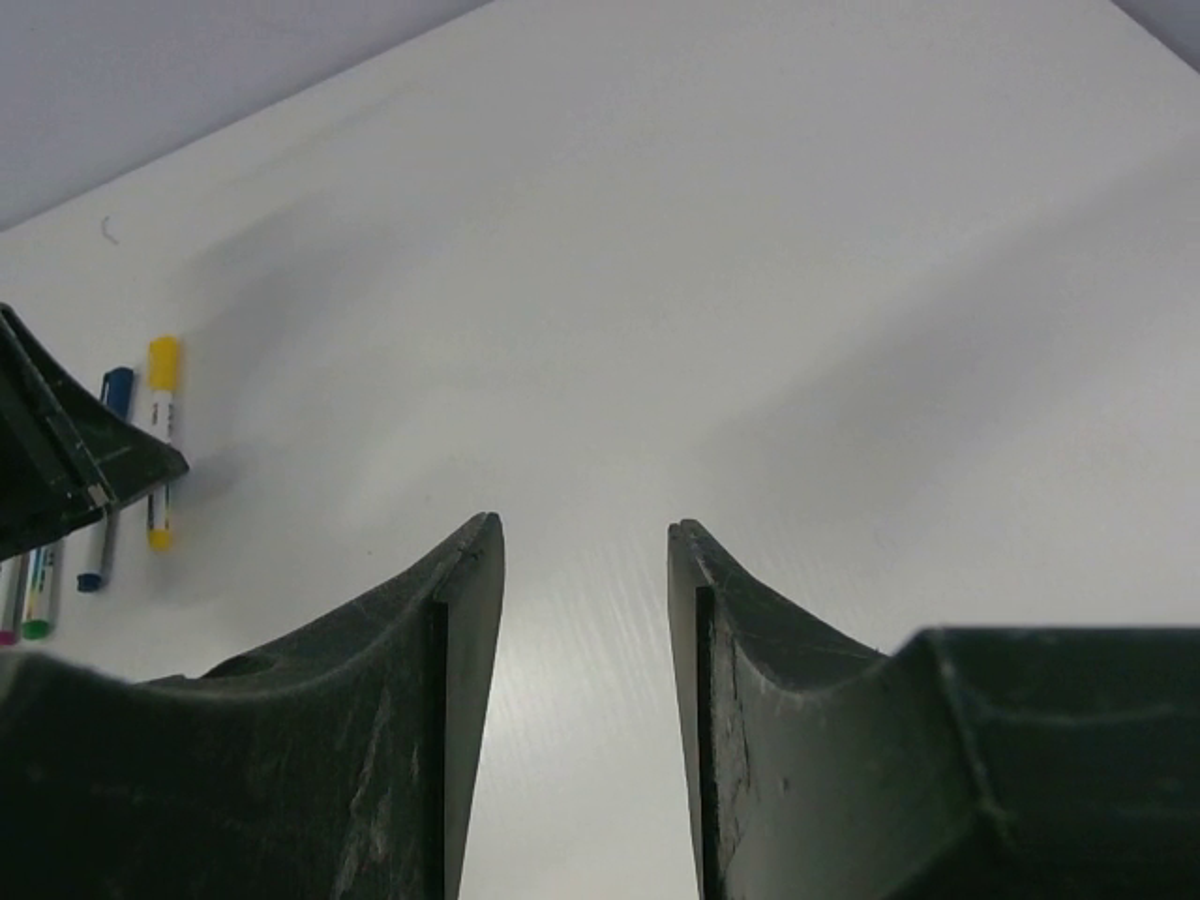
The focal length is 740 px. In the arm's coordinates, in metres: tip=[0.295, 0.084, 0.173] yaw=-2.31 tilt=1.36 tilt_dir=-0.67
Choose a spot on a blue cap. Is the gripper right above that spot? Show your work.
Blue cap: at (119, 383)
Going straight down, the gripper lands at: (722, 668)
Gap right in the picture: about -0.350 m
Gap up in the picture: about 0.176 m
Picture right, in the arm's axes = (cos(yaw), sin(yaw)) = (cos(-2.31), sin(-2.31)) = (-0.674, -0.739)
Picture up, in the arm's axes = (-sin(yaw), cos(yaw)) = (0.739, -0.674)
Move = gap right * picture right + gap up * picture up = -0.350 * (-0.674, -0.739) + 0.176 * (0.739, -0.674) = (0.366, 0.140) m
Target = tip + move = (0.295, 0.084) + (0.366, 0.140) = (0.661, 0.224) m
Length of the move = sqrt(0.366^2 + 0.140^2) = 0.392 m
Lined up (within 0.02 m)? 0.392 >= 0.02, so no
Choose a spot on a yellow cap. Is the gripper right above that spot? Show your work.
Yellow cap: at (164, 347)
Going straight down, the gripper lands at: (722, 668)
Gap right in the picture: about -0.329 m
Gap up in the picture: about 0.201 m
Picture right, in the arm's axes = (cos(yaw), sin(yaw)) = (cos(-2.31), sin(-2.31)) = (-0.674, -0.739)
Picture up, in the arm's axes = (-sin(yaw), cos(yaw)) = (0.739, -0.674)
Move = gap right * picture right + gap up * picture up = -0.329 * (-0.674, -0.739) + 0.201 * (0.739, -0.674) = (0.370, 0.108) m
Target = tip + move = (0.295, 0.084) + (0.370, 0.108) = (0.665, 0.192) m
Length of the move = sqrt(0.370^2 + 0.108^2) = 0.385 m
Lined up (within 0.02 m)? 0.385 >= 0.02, so no
